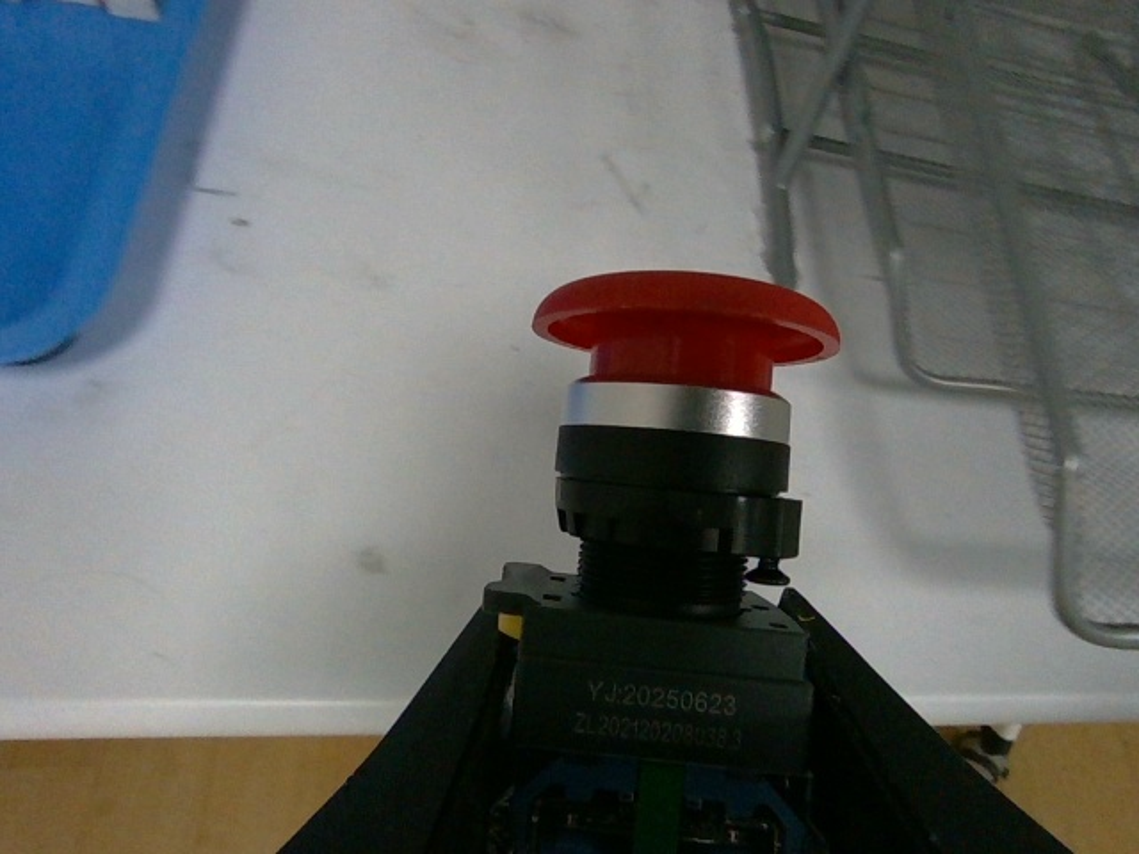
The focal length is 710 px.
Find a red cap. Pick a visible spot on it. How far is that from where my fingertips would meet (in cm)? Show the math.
Where the fingertips would meet: at (631, 587), depth: about 10.2 cm
Red cap: at (678, 328), depth: about 8.0 cm
Forward = object depth - fingertip depth = 8.0 - 10.2 = -2.2 cm
Right of the fingertips: about 0.3 cm
Down from the fingertips: about -3.4 cm
Distance = sqrt(forward^2 + right^2 + down^2) = sqrt((-2.2)^2 + 0.3^2 + (-3.4)^2) = 4.1 cm
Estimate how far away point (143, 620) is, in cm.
21.7
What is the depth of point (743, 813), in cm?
7.3
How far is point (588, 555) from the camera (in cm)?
8.3
